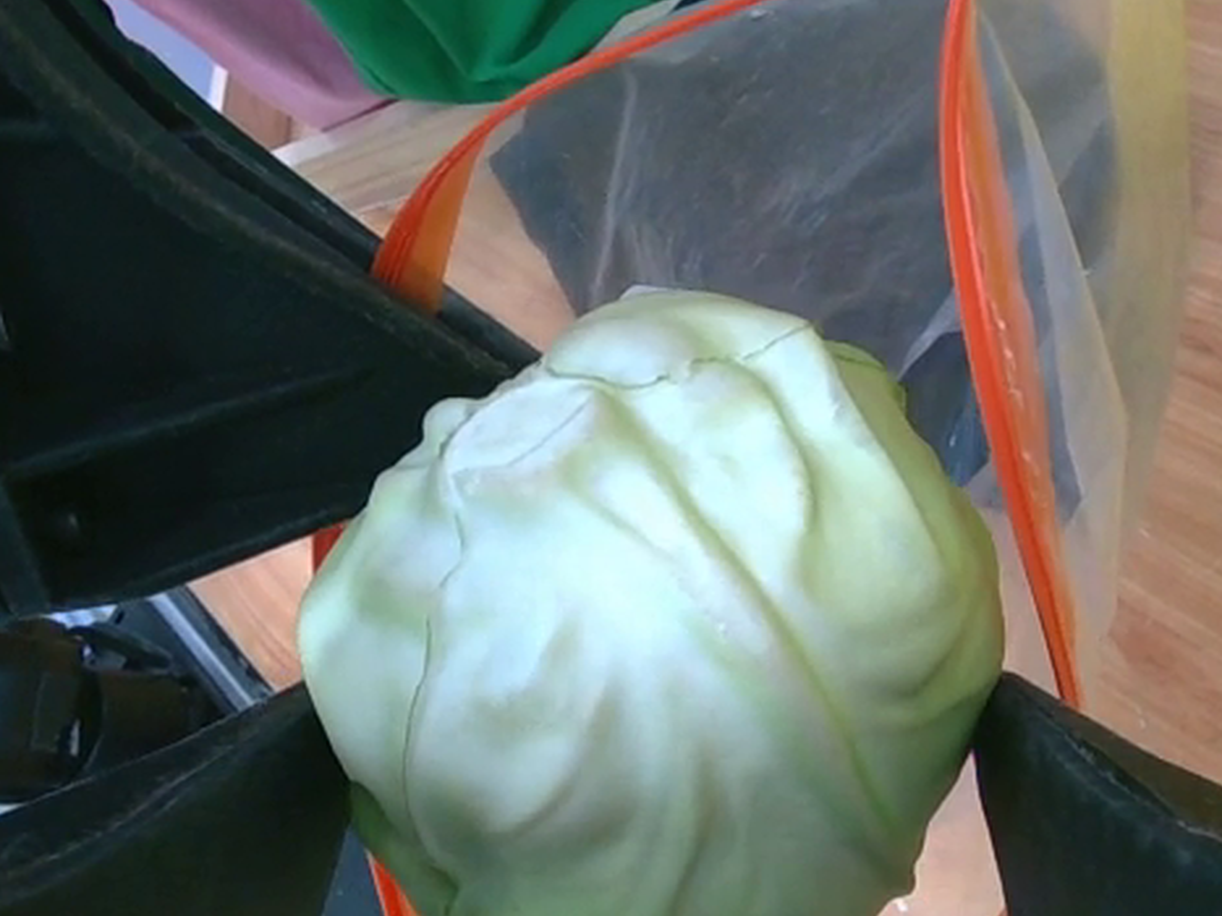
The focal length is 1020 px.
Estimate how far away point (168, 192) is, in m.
0.116
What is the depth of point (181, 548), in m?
0.149
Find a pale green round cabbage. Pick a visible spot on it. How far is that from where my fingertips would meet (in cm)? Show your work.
Where the fingertips would meet: at (667, 698), depth ≈ 14.9 cm
Pale green round cabbage: at (668, 637), depth ≈ 10.4 cm
Forward = object depth - fingertip depth = 10.4 - 14.9 = -4.5 cm
Right of the fingertips ≈ 0.2 cm
Down from the fingertips ≈ -1.2 cm
Total distance = √(forward² + right² + down²) = √((-4.5)² + 0.2² + (-1.2)²) = 4.7 cm
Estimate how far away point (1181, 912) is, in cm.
8.5
